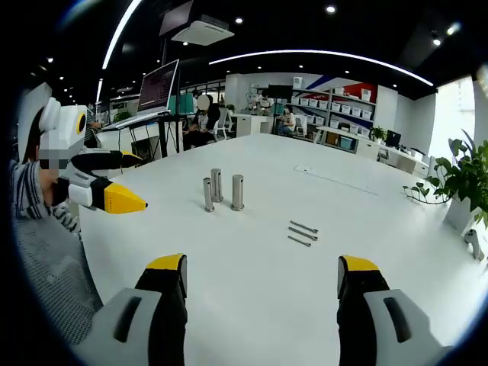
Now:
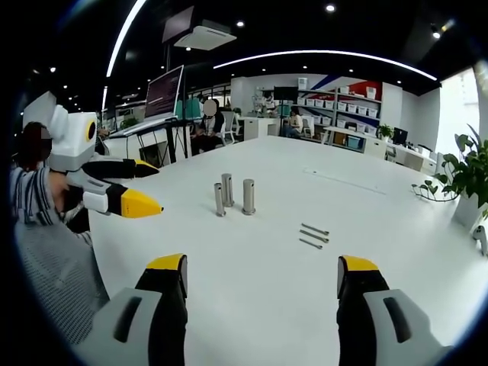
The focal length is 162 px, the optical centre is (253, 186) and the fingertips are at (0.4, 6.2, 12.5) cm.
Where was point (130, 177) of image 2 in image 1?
[117, 168]
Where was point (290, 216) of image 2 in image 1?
[280, 213]
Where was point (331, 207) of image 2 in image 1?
[321, 206]
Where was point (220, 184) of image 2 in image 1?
[209, 179]
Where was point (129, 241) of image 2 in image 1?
[117, 237]
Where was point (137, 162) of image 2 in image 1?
[124, 152]
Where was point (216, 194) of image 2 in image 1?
[205, 189]
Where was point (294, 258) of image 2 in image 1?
[283, 255]
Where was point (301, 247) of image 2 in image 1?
[290, 245]
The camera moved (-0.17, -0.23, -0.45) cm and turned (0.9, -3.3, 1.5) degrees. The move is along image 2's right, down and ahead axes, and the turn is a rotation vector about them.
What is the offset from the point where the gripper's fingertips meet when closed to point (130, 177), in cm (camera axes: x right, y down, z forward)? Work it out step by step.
Same point in image 1: (117, 168)
Lens distortion: too large to triangulate
Depth ≈ 19.4 cm
Right of the camera ≈ -18.7 cm
Down from the camera ≈ -1.4 cm
From the fingertips = (right, down, depth) − fingertips = (-18.7, -1.4, 19.4) − (0.4, 6.2, 12.5) = (-19.1, -7.6, 6.9) cm
Is that point where the fingertips would close? no
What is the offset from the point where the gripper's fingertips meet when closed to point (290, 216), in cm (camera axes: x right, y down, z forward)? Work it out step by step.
Same point in image 1: (280, 213)
Lens distortion: small
Without the rotation = (280, 213) rotated by (-0.9, 3.3, -1.5) degrees = (291, 215)
Disparity in x = 291 − 290 = 1 px, too small to triangulate
Depth ≈ 29.7 cm
Right of the camera ≈ 7.0 cm
Down from the camera ≈ 5.7 cm
From the fingertips = (right, down, depth) − fingertips = (7.0, 5.7, 29.7) − (0.4, 6.2, 12.5) = (6.6, -0.5, 17.2) cm
Is that point where the fingertips would close? no
